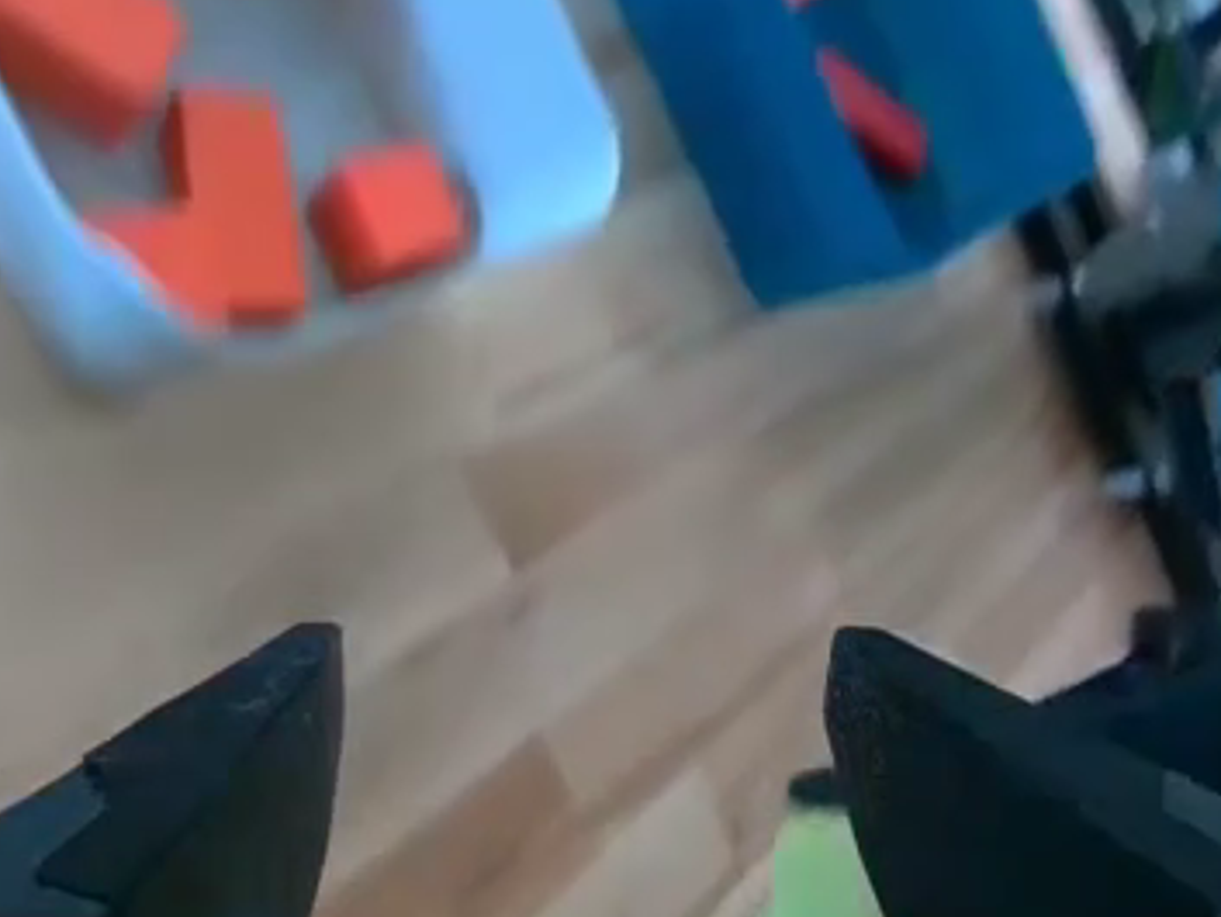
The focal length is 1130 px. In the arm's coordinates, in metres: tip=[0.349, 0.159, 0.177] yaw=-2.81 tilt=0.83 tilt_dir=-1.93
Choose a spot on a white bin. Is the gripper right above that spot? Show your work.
White bin: pixel (402, 32)
Going straight down, the gripper lands at: (85, 744)
Offset right in the image ≈ 0.063 m
Offset up in the image ≈ 0.201 m
Image right, in the arm's axes = (cos(yaw), sin(yaw)) = (cos(-2.81), sin(-2.81)) = (-0.946, -0.326)
Image up, in the arm's axes = (-sin(yaw), cos(yaw)) = (0.326, -0.946)
Move = offset right × image right + offset up × image up = 0.063 × (-0.946, -0.326) + 0.201 × (0.326, -0.946) = (0.006, -0.211) m
Goal = tip + move = (0.349, 0.159) + (0.006, -0.211) = (0.355, -0.052) m
Length of the move = √(0.006² + (-0.211)²) = 0.211 m
Lined up (within 0.02 m)? 0.211 ≥ 0.02, so no
